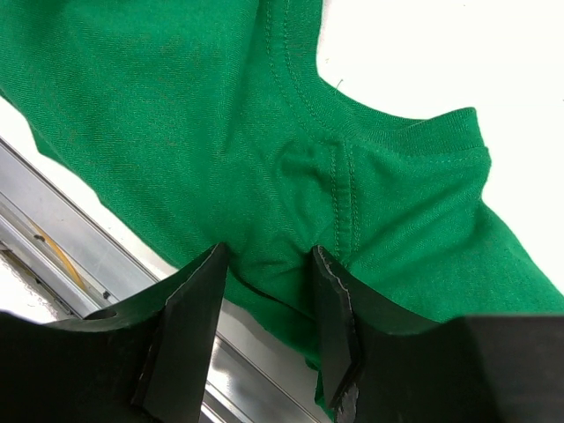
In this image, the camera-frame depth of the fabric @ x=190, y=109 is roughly 6 inches.
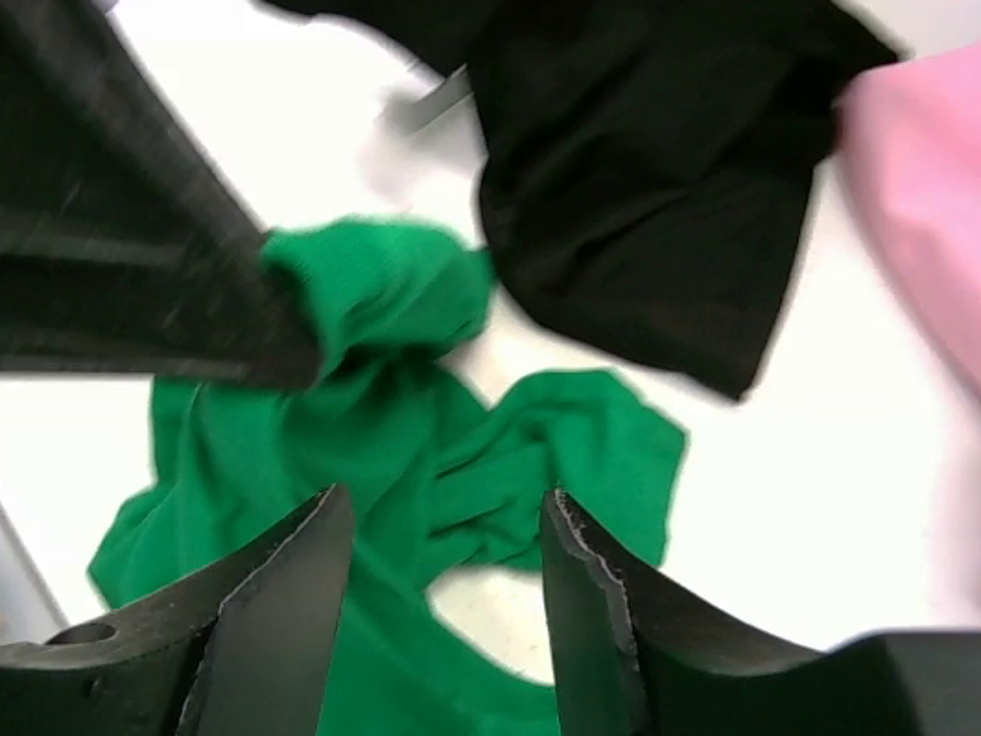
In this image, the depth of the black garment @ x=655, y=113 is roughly 16 inches.
